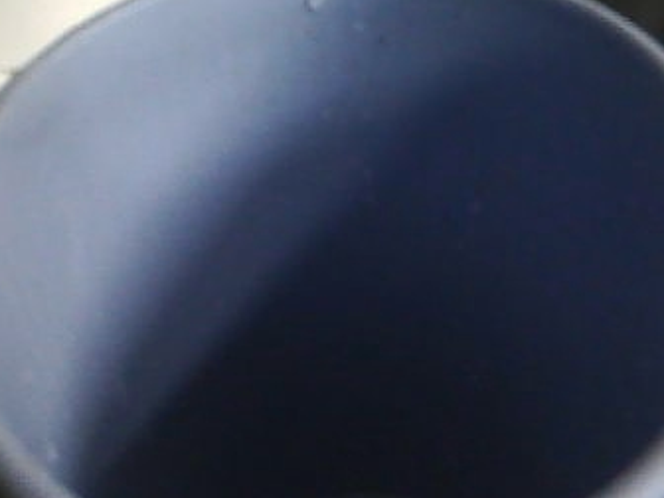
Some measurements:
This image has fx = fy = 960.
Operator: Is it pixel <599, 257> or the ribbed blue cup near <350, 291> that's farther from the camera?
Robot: The ribbed blue cup near <350, 291>.
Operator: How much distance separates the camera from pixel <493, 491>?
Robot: 5.7 in.
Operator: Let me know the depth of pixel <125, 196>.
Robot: 4.5 in.
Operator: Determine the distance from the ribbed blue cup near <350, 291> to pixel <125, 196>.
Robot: 1.6 in.
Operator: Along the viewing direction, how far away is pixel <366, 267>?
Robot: 5.5 in.
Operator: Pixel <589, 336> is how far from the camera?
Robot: 4.6 in.
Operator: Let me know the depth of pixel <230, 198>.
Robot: 5.0 in.
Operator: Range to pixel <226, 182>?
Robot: 5.0 in.
